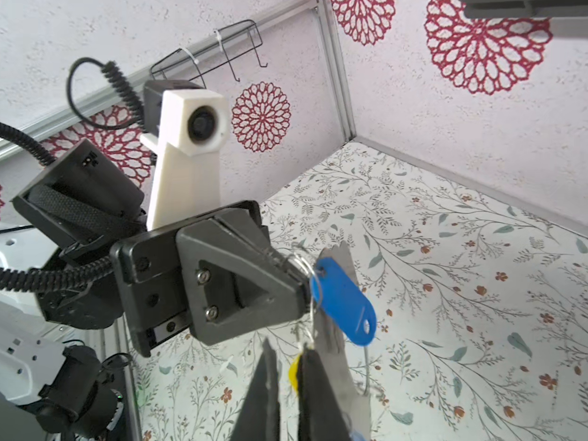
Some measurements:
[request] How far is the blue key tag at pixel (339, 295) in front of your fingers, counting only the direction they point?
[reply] Around 4.8 centimetres.
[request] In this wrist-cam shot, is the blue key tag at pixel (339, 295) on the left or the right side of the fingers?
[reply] Right.
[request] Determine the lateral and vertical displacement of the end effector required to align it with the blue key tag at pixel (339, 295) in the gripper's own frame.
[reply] 2.4 centimetres right, 2.0 centimetres down.
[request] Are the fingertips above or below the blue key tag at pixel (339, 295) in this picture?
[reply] Below.
